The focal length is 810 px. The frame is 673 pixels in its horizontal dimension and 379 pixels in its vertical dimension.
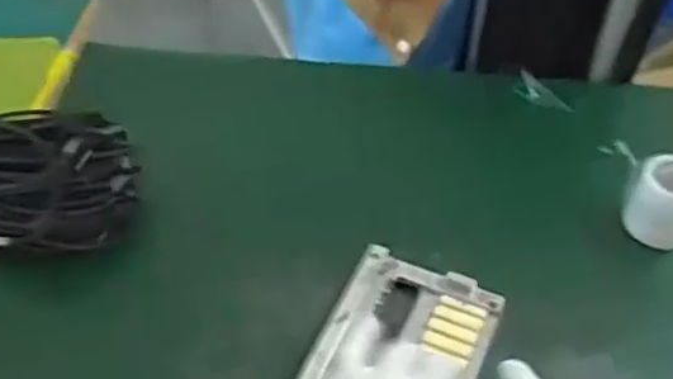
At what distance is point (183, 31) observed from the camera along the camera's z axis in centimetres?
227.0

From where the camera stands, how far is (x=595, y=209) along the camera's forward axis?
0.630m

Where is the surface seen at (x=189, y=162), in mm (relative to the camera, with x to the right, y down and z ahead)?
(-129, -23, 720)

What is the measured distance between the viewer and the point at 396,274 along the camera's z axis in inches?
22.19

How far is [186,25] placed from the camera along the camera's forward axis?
225.7cm

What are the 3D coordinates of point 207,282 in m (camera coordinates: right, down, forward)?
(-0.114, 0.082, 0.714)

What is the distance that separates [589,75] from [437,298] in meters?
0.324

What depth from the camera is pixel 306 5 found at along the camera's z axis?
1151 millimetres

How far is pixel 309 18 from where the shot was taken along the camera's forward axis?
1.150m

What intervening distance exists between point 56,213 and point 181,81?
214 millimetres

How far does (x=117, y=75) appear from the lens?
711 mm

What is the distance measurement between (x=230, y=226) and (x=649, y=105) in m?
0.413

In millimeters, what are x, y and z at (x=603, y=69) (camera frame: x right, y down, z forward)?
(249, -112, 749)

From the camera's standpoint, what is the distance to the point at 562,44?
0.755 metres

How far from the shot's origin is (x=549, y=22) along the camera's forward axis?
755 millimetres
